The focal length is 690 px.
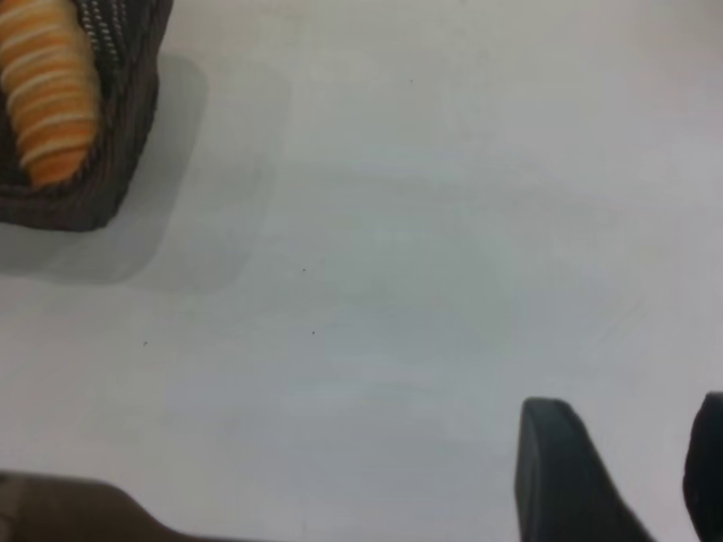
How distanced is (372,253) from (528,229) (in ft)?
0.362

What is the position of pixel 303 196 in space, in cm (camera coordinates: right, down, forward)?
(-4.1, -5.3, 48.9)

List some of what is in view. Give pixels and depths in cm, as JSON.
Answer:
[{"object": "bread", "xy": [43, 91], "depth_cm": 42.4}]

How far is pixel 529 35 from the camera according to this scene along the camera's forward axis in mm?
561

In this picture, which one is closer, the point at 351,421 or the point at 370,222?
the point at 351,421

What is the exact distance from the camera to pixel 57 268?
457 millimetres

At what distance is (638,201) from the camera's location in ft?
1.627

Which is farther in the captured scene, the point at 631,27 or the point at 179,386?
the point at 631,27

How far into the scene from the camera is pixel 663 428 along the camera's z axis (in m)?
0.425

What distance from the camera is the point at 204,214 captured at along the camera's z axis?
0.479 meters

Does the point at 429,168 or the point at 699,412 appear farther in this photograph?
the point at 429,168

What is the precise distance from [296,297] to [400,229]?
88mm

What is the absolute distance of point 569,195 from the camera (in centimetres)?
49.7

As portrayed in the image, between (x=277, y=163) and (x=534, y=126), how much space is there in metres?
0.194

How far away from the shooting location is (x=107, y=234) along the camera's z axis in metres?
0.470

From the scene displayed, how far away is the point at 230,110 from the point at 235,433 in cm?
24.3

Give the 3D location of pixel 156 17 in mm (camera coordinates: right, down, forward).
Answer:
(-124, -154, 421)

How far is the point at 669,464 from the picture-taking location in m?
0.415
